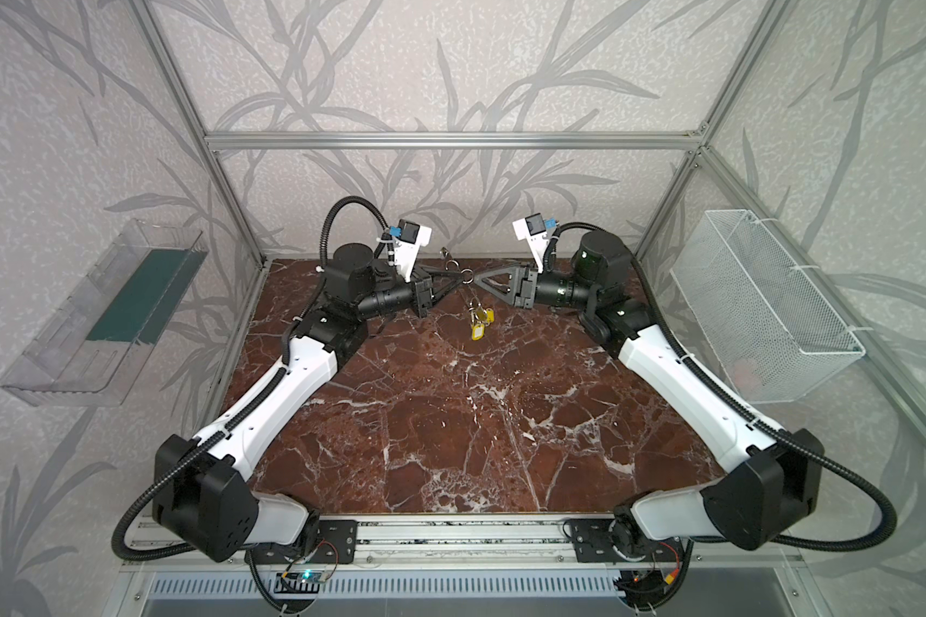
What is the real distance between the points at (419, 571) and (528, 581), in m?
0.196
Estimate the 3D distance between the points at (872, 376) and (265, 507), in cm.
88.5
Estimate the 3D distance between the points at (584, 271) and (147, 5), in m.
0.934
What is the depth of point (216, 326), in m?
1.058
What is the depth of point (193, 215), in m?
0.967
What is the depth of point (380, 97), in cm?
91.4
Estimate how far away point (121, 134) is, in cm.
74.2
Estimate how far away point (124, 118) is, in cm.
74.6
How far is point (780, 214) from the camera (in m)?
0.787
